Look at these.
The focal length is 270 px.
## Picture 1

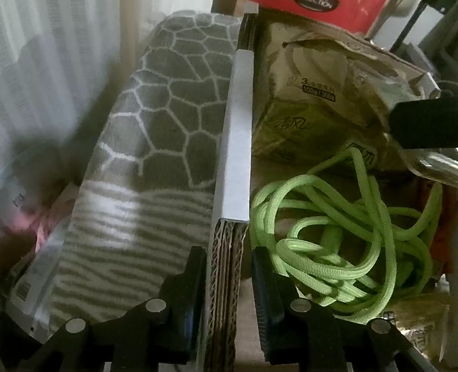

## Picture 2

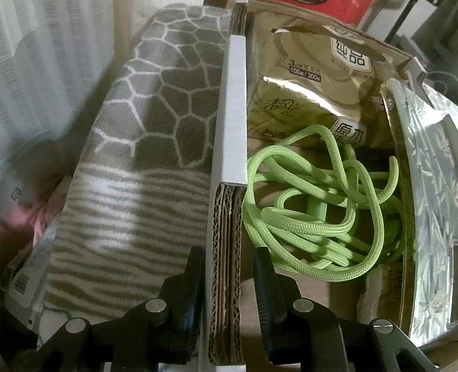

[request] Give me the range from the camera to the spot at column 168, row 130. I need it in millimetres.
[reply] 166
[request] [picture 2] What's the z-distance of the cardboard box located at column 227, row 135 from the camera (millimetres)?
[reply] 92
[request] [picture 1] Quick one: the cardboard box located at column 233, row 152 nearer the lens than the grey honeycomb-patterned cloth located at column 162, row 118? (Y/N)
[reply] Y.
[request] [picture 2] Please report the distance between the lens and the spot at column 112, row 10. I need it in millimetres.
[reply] 256
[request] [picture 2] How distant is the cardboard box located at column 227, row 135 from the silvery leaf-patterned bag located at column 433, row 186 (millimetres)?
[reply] 116
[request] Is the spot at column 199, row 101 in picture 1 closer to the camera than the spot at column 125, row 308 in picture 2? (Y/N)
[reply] N.
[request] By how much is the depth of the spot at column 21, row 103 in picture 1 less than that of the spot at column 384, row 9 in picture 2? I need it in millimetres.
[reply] 541
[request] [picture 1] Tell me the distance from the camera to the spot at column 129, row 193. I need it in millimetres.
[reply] 142
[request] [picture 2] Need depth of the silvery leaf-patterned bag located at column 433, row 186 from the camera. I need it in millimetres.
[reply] 114
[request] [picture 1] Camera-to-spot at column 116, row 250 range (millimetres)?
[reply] 125
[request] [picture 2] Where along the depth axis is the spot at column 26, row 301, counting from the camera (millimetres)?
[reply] 286
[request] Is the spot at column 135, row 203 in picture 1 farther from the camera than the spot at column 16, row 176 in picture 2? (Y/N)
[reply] N.
